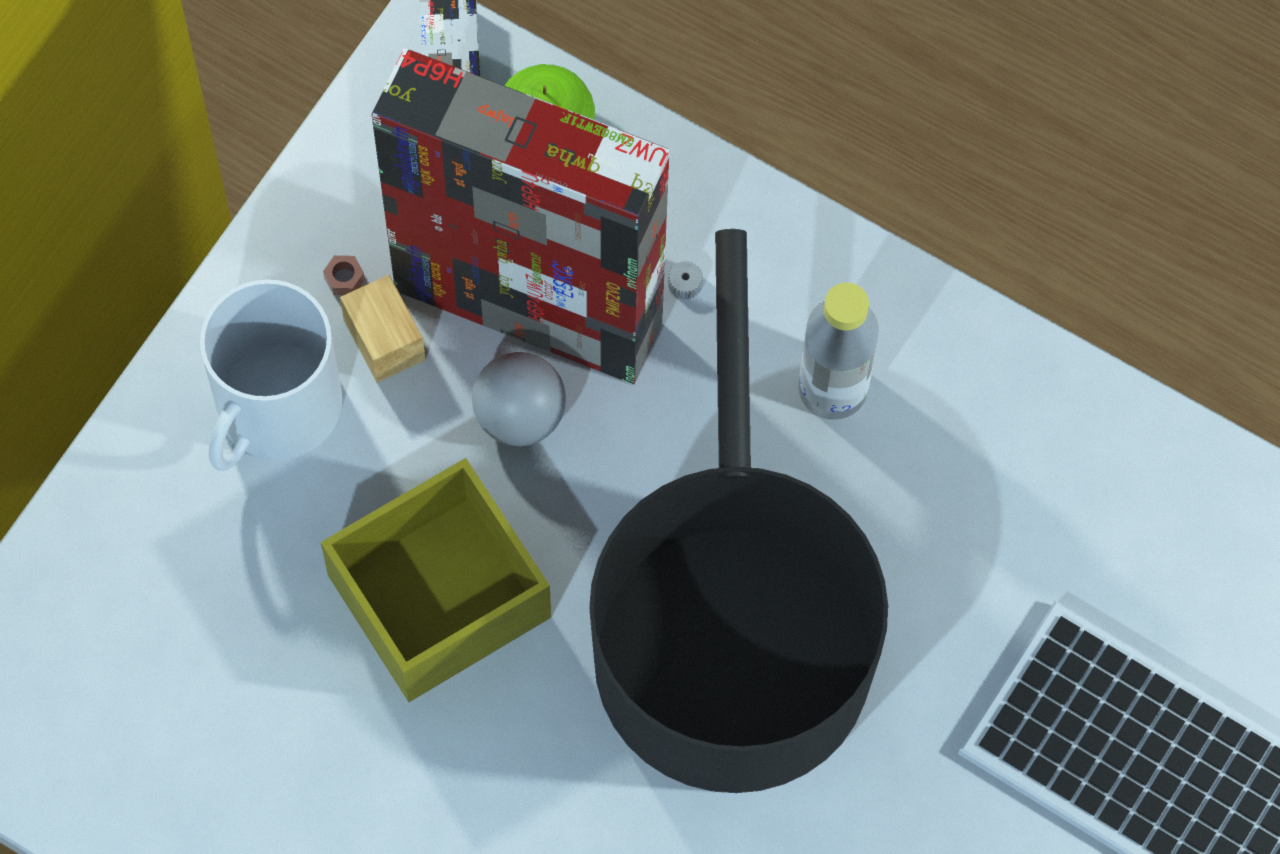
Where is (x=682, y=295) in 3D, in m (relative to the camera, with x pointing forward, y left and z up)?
(2.598, -0.031, 0.095)

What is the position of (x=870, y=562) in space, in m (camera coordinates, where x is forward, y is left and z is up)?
(2.422, -0.156, -0.091)

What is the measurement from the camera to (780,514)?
8.173 ft

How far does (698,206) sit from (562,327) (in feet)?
0.541

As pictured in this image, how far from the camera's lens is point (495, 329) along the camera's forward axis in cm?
258.9

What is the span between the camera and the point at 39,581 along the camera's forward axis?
8.264 feet

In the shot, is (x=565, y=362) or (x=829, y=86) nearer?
(x=565, y=362)

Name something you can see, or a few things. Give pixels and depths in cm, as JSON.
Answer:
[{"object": "block", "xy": [382, 328], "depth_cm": 254.4}, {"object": "gear", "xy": [685, 280], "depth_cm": 259.3}]

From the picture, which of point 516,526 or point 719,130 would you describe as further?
point 719,130

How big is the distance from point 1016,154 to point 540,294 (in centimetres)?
116.1

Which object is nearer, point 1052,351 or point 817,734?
point 817,734

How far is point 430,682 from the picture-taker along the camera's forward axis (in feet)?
8.132

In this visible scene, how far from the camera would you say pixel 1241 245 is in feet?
11.544

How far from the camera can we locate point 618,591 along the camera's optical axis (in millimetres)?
2516

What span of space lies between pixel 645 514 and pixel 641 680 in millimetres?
126

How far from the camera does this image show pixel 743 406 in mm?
2442

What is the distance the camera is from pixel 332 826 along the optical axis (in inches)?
96.73

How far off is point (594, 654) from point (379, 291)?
0.322 m
